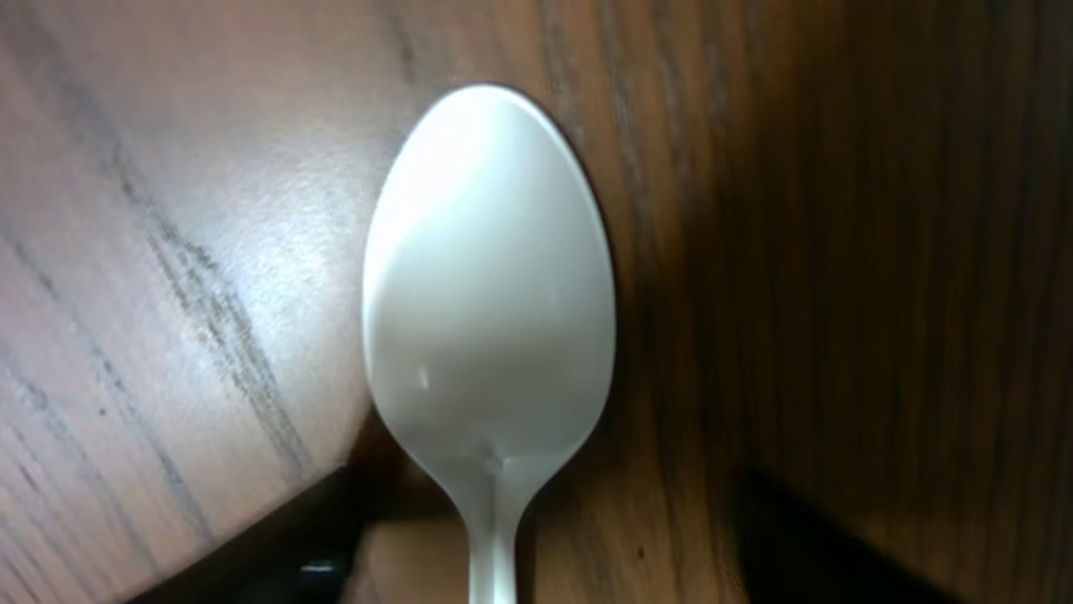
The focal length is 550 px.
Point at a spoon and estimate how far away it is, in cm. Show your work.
Position in the image: (490, 282)
Edge pixels: (364, 344), (614, 344)
Size in pixels = 614 - 364 = 250 px
True size: about 3.8 cm
Depth = focal length * true size / size in pixels = 550 * 3.8 / 250 = 8.4 cm
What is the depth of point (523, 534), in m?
0.100
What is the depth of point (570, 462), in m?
0.094
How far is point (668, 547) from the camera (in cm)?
10.1
